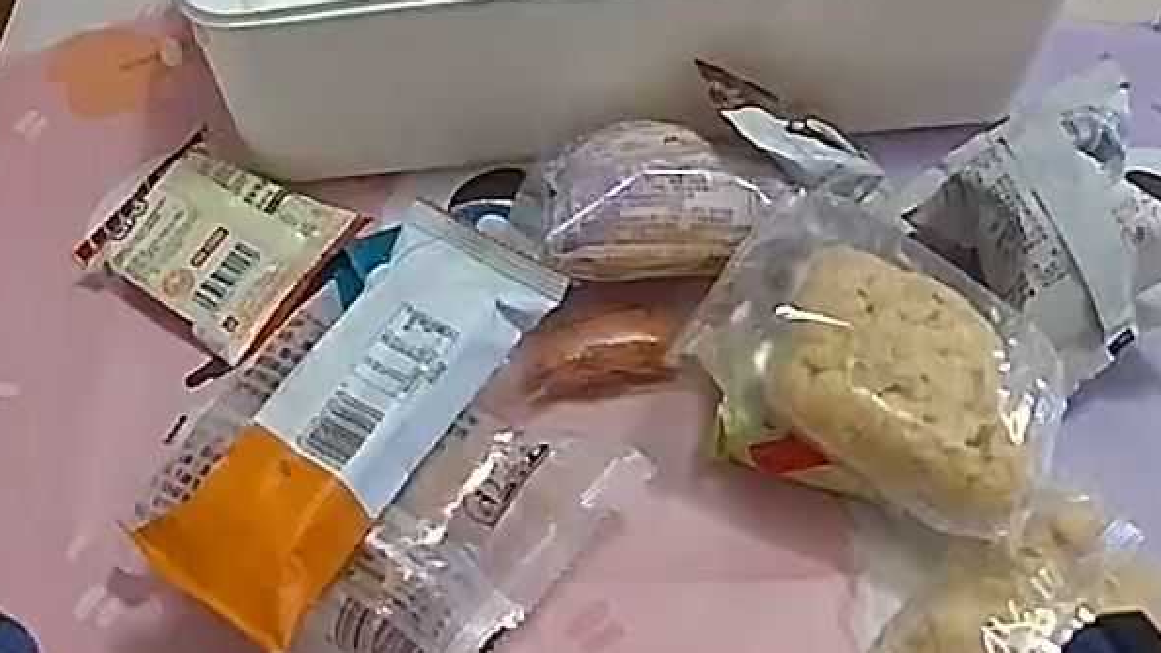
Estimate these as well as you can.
Which word wrongly describes where the flat beige packet seen at 212,249 is relative to the purple bun pack seen at 642,219, right or left?
Answer:
Right
To centre the flat beige packet seen at 212,249 in the shot, which way should the camera pan, left or right?
Answer:
Left
